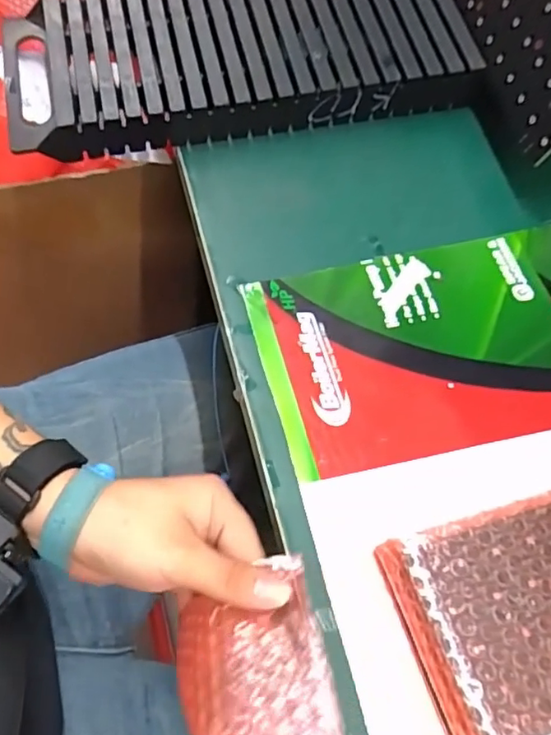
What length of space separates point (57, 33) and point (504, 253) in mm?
358

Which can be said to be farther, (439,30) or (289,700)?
(439,30)

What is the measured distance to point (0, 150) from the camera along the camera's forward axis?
87.1 cm

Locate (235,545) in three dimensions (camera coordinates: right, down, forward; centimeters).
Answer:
(-2.4, 9.8, 30.7)

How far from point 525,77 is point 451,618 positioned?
0.350 meters

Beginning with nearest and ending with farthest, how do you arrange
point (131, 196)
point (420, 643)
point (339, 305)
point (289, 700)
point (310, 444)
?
point (289, 700), point (420, 643), point (310, 444), point (339, 305), point (131, 196)

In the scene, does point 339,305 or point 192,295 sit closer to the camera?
point 339,305

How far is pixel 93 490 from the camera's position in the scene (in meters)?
0.290

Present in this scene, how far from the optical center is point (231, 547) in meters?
0.305

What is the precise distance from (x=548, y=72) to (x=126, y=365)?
1.251ft

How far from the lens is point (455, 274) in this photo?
409 mm

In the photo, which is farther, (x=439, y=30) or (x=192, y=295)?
(x=192, y=295)

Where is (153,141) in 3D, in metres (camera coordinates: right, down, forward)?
(-0.092, -0.163, 0.419)

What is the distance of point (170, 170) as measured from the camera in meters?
0.597

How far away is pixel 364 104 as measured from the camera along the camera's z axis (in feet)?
1.476

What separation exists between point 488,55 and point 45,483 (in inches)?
16.73

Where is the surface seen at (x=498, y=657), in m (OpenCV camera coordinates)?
(0.102, 0.138, 0.282)

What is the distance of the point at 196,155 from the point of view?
0.433 m

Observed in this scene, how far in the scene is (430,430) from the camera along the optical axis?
13.97 inches

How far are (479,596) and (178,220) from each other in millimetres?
520

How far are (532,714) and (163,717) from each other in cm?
26.3

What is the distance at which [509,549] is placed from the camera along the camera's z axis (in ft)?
1.003

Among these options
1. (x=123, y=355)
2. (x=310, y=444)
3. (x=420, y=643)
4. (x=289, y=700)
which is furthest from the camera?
(x=123, y=355)
